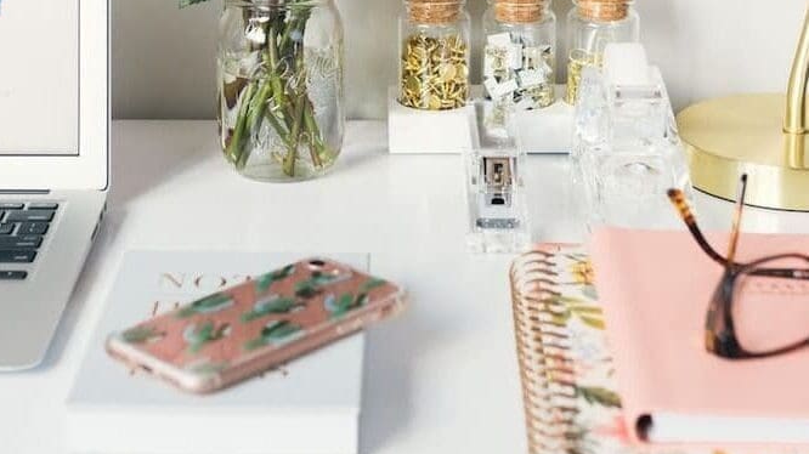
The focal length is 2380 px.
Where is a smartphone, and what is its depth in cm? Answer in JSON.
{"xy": [255, 324], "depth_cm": 114.3}
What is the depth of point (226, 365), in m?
1.105
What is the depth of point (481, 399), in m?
1.136
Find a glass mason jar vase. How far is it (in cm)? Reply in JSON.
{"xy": [281, 77], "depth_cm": 140.7}
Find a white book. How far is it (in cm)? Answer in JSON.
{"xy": [220, 416], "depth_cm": 108.5}
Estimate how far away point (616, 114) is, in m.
1.355
